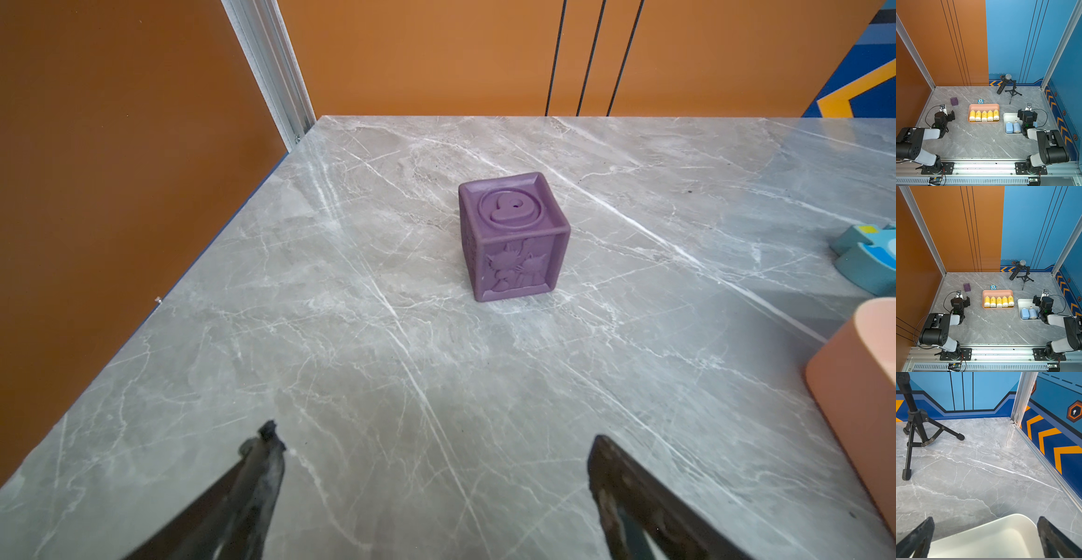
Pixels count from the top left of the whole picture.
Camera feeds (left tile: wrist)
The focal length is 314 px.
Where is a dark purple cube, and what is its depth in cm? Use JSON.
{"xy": [514, 234], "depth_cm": 17.5}
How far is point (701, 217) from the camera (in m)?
0.25
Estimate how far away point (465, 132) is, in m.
0.36
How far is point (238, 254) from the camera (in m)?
0.27
